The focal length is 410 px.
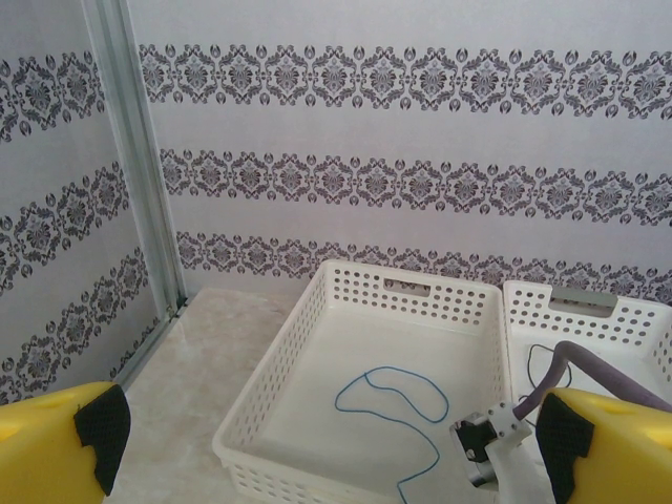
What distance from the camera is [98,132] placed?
51.6 centimetres

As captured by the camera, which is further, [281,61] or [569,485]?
[281,61]

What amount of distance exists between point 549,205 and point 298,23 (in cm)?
39.3

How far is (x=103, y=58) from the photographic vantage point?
50.2 centimetres

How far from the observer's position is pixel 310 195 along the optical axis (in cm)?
59.2

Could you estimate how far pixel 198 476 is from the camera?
16.43 inches

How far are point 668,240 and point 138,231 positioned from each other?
0.742 metres

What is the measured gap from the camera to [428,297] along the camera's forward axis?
0.594 m

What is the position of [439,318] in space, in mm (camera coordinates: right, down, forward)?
(161, 92, 602)

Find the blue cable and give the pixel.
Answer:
(394, 370)

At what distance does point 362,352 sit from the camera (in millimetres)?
565

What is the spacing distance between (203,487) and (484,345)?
0.384 metres

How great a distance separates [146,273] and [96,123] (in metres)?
0.238

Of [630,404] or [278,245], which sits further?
[278,245]

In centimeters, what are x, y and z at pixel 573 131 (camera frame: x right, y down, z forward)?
(29.7, -15.0, 49.6)

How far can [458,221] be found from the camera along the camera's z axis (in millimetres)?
576

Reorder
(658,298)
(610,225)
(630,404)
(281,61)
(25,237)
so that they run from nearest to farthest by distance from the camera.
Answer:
(630,404) → (25,237) → (281,61) → (610,225) → (658,298)

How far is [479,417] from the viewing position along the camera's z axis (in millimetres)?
262
